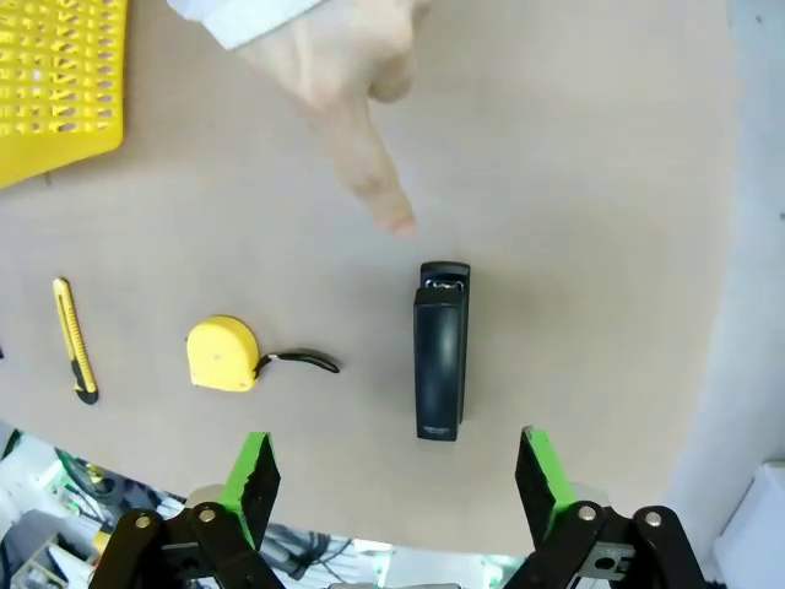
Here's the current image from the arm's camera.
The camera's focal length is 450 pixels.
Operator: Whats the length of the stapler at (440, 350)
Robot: 11.8 cm
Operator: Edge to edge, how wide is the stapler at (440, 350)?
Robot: 3.0 cm
